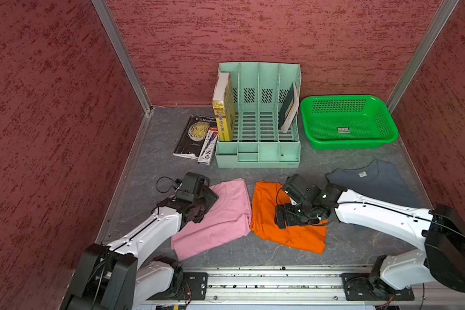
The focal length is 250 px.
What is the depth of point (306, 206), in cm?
64.0
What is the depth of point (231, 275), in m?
0.785
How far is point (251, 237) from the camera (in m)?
0.844
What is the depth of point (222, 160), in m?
0.980
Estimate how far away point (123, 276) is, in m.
0.414
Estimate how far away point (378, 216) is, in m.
0.506
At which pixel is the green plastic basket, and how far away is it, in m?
(330, 122), 1.171 m
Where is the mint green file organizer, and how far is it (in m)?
(267, 111), 1.205 m
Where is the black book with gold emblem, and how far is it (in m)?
(190, 143), 1.068 m
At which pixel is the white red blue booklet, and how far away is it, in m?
(209, 144), 1.048 m
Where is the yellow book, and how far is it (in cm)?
(225, 110), 91.0 cm
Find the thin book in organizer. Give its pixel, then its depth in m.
(289, 110), 1.029 m
